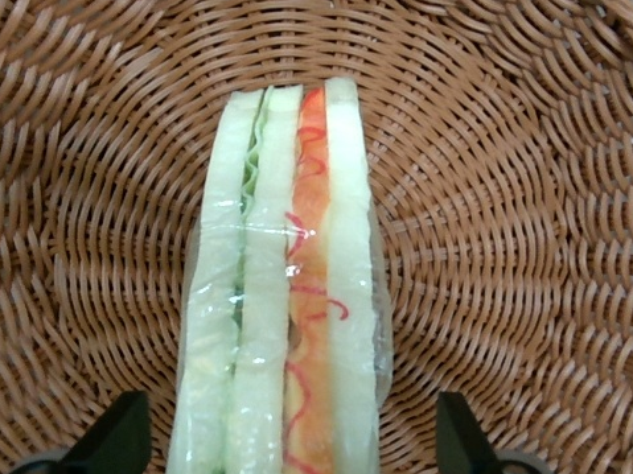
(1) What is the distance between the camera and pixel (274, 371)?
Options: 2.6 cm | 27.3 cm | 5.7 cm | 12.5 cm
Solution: 12.5 cm
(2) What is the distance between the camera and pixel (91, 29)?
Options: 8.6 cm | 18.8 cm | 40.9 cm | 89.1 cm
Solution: 18.8 cm
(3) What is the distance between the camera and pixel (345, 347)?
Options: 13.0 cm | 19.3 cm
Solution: 13.0 cm
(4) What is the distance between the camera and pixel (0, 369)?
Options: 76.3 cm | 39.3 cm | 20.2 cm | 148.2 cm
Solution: 20.2 cm
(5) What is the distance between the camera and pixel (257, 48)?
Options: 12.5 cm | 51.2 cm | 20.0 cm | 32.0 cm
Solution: 20.0 cm
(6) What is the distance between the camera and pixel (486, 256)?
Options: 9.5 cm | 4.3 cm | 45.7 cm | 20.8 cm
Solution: 20.8 cm
